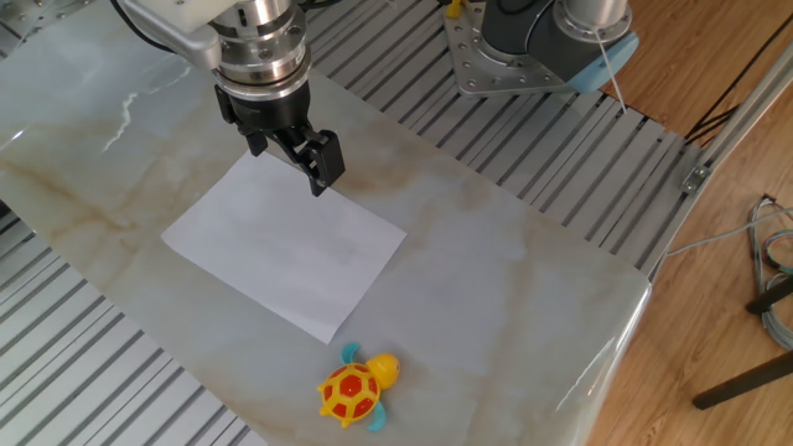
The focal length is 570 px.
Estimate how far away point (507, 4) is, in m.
0.915
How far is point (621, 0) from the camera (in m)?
0.771
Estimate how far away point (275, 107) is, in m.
0.510
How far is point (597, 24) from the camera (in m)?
0.807
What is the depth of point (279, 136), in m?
0.562
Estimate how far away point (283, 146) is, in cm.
57.2
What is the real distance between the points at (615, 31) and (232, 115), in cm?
55.7
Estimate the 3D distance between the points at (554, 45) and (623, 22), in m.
0.103
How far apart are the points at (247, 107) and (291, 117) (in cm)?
4.2
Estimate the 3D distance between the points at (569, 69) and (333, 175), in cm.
48.7
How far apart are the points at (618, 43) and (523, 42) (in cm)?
15.5
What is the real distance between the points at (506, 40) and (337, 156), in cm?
52.9
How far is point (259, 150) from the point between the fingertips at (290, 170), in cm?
4.5
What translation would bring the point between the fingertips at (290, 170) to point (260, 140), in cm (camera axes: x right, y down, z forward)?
-3.4, -3.4, 0.0
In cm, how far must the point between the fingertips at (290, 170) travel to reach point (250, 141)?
5.3
